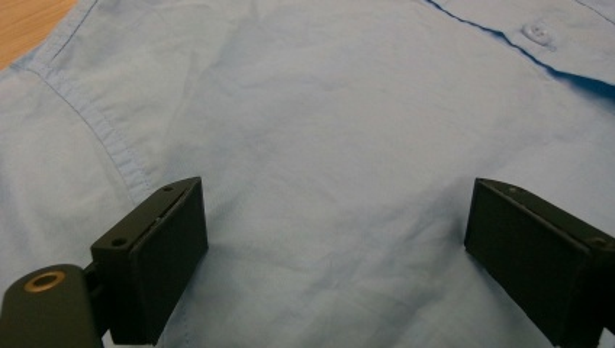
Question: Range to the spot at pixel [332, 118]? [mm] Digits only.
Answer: 118

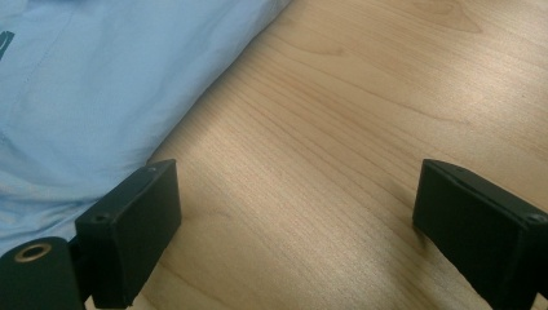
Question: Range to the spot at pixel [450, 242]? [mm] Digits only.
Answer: 72

